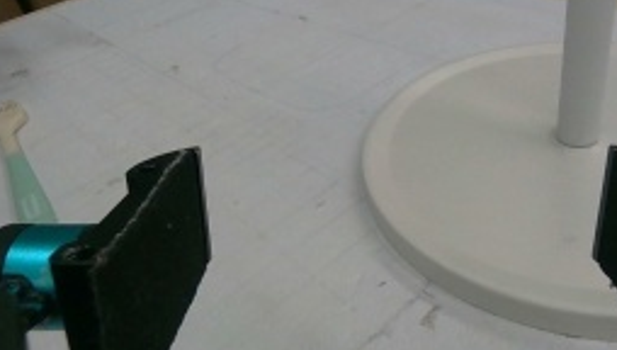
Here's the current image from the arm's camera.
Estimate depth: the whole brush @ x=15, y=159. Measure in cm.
About 35.2 centimeters.

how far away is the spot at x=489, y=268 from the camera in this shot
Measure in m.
About 0.191 meters.

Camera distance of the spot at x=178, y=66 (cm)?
About 42.3 centimeters.

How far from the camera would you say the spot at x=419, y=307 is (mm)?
About 198 millimeters.

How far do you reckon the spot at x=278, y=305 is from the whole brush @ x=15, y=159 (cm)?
About 23.1 centimeters.

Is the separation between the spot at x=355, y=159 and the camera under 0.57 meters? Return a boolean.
True

